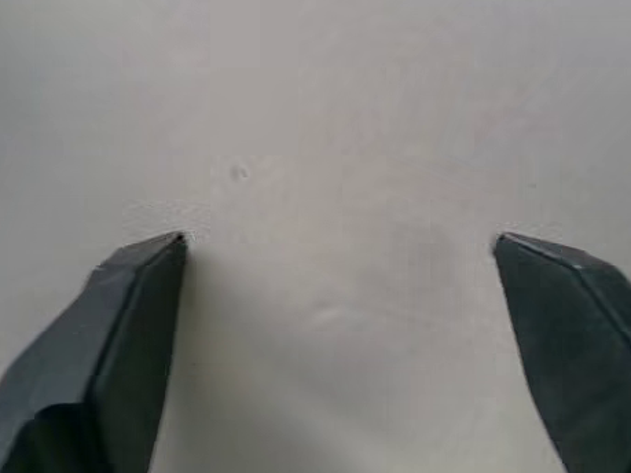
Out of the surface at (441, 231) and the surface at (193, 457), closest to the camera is the surface at (193, 457).
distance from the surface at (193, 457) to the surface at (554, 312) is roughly 6 centimetres
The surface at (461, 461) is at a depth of 10 centimetres.
